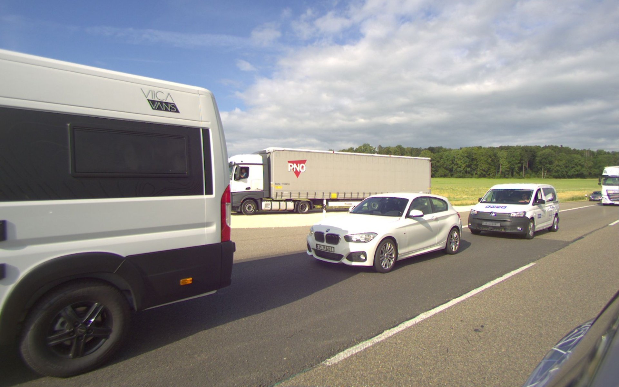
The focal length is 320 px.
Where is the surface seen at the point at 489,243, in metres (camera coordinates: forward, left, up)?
(8.86, -5.09, -1.44)

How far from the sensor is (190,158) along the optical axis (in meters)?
3.16

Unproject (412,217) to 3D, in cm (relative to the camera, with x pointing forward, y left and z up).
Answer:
(643, -216, -54)

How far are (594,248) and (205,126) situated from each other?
393 inches

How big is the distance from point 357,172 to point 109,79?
20.7m

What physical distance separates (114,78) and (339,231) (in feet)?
13.6

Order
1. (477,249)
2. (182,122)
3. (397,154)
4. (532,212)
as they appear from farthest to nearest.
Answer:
(397,154) > (532,212) > (477,249) > (182,122)

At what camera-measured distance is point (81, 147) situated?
13.5 feet

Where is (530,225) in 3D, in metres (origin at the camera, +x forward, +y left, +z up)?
(9.75, -6.86, -1.04)

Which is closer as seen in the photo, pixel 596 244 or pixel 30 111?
pixel 30 111

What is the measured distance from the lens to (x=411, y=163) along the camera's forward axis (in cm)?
2492

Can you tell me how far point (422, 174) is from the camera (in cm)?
2535

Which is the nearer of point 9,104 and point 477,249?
point 9,104

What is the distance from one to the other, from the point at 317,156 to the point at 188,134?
18395 millimetres

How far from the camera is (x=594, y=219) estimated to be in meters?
16.5

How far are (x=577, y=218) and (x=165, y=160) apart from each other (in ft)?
68.2

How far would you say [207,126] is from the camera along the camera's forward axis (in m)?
3.31

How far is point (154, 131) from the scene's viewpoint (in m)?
2.95

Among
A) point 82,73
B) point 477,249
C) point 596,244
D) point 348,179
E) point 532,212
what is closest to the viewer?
point 82,73

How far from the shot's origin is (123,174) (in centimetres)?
274

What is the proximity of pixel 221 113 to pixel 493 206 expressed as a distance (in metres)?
10.0

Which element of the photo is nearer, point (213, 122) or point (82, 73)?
point (82, 73)

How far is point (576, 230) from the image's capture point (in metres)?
12.0
